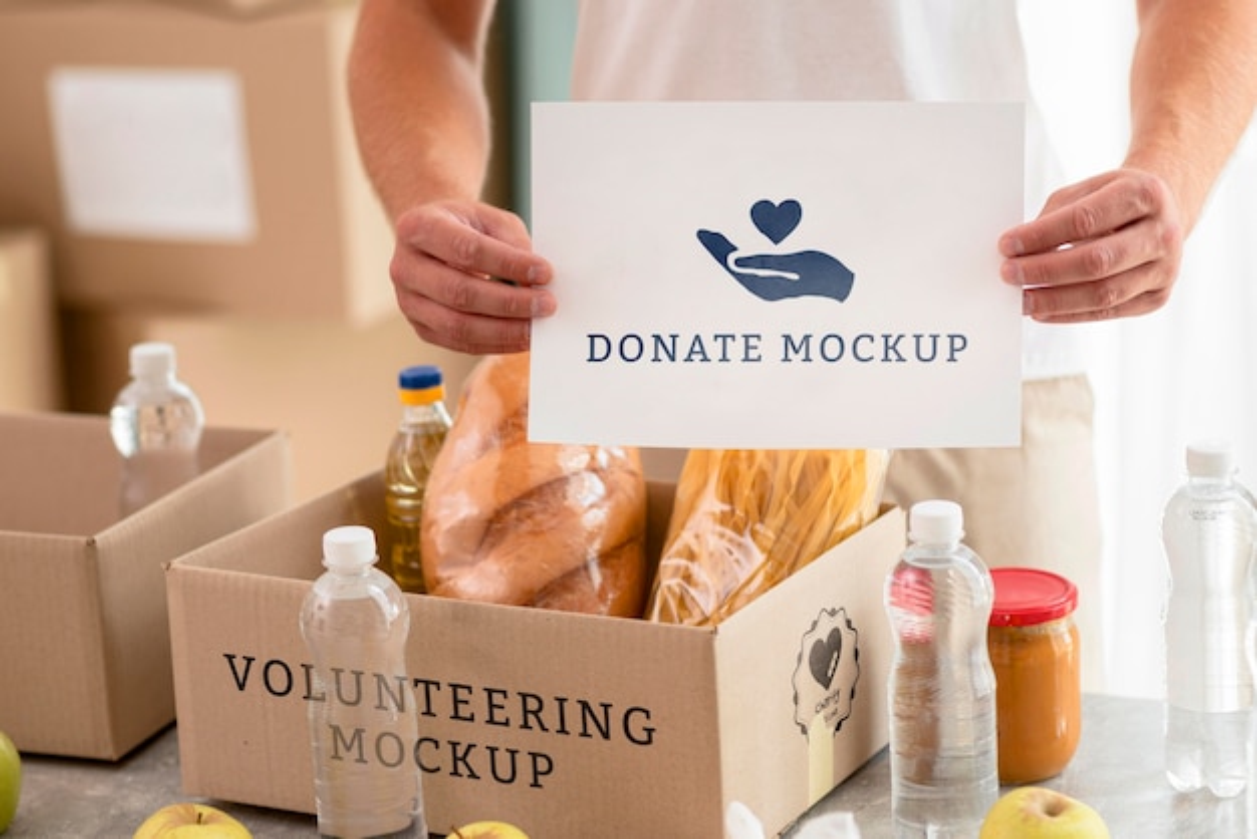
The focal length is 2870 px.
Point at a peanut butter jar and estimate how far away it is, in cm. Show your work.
Position in the image: (1035, 673)
Edge pixels: (1033, 569), (1039, 779)
Size in pixels = √((1039 − 1033)² + (779 − 569)²) = 210 px
Physical size ≈ 12.9 cm
Depth = focal length × physical size / size in pixels = 2870 × 12.9 / 210 = 176.3 cm
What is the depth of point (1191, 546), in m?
1.75
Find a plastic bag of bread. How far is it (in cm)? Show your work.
Position in the image: (531, 508)
Edge pixels: (454, 414), (635, 617)
Size in pixels = √((635 − 454)² + (617 − 414)²) = 272 px
Physical size ≈ 17.2 cm
Depth = focal length × physical size / size in pixels = 2870 × 17.2 / 272 = 181.5 cm
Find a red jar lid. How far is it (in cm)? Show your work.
Position in the image: (1031, 597)
Edge pixels: (996, 599), (1077, 595)
Size in pixels = √((1077 − 996)² + (599 − 595)²) = 81 px
Physical size ≈ 4.9 cm
Depth = focal length × physical size / size in pixels = 2870 × 4.9 / 81 = 173.6 cm
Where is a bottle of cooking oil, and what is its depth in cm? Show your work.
Position in the image: (412, 468)
Edge pixels: (402, 589), (424, 366)
Size in pixels = √((424 − 402)² + (589 − 366)²) = 224 px
Physical size ≈ 15.1 cm
Depth = focal length × physical size / size in pixels = 2870 × 15.1 / 224 = 193.5 cm
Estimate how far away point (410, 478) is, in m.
1.93
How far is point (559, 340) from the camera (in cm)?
173.0
